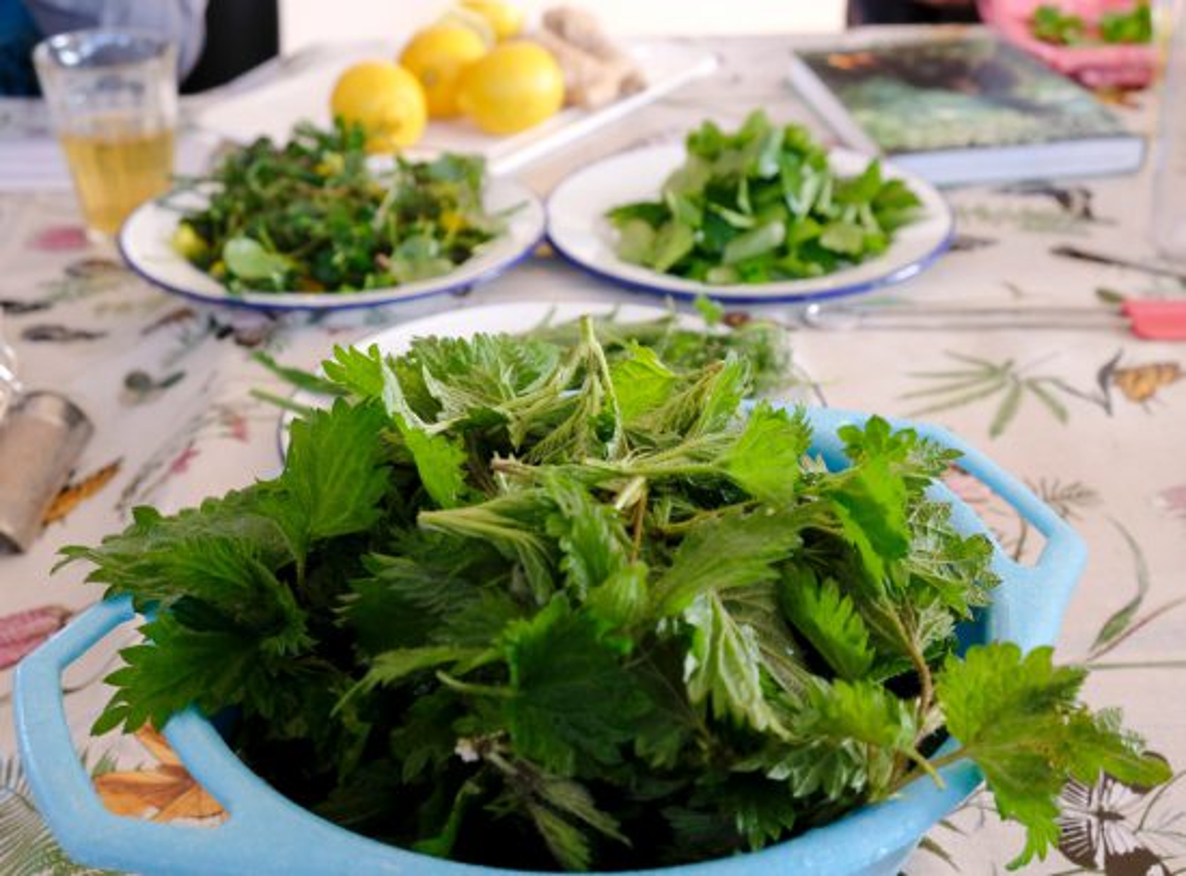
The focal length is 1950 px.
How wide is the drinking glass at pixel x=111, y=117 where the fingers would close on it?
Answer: 6.9 centimetres
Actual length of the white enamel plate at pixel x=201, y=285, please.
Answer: 21.6 centimetres
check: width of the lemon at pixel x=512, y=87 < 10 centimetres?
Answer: yes
